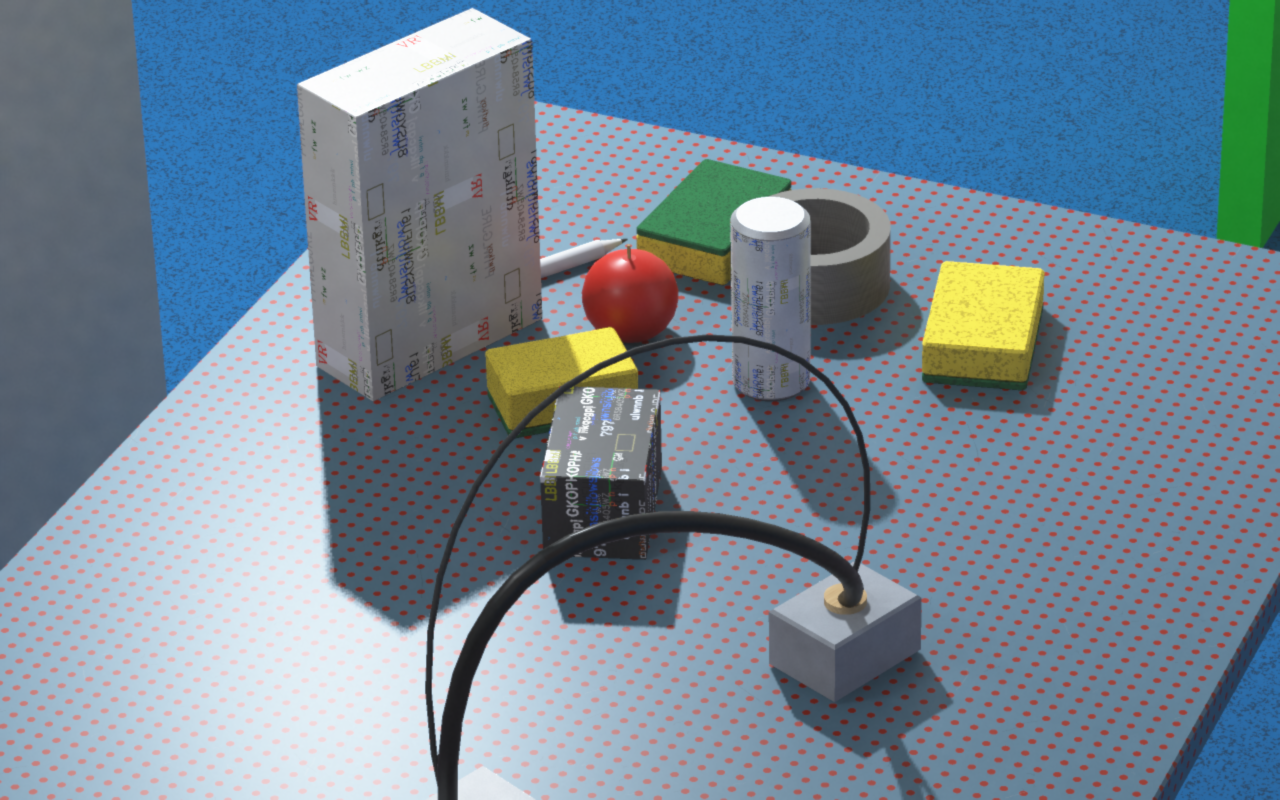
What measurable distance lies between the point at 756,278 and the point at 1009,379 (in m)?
0.194

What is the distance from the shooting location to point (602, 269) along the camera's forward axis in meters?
3.204

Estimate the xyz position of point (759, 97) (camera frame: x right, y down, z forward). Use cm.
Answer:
(12.6, -31.9, 493.1)

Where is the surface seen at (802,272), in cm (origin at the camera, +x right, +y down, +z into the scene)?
(10.8, -8.5, 311.6)

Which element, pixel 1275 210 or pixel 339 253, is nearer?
pixel 339 253

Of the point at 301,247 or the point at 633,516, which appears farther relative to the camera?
the point at 301,247

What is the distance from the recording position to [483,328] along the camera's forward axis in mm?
3220

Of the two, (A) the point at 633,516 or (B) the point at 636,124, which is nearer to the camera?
(A) the point at 633,516

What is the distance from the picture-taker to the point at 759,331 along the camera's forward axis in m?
3.131

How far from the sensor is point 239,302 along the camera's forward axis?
460.8cm

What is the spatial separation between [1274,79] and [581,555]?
5.638ft

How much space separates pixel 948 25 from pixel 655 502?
6.802 ft

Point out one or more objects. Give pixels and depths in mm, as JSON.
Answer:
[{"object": "sponge", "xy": [983, 325], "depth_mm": 3180}]

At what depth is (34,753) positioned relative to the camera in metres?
2.853

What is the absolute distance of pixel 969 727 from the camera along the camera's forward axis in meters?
2.856

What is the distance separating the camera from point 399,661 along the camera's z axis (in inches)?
115.15

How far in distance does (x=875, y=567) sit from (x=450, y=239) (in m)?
0.388

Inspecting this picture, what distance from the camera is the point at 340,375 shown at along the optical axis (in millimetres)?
3193
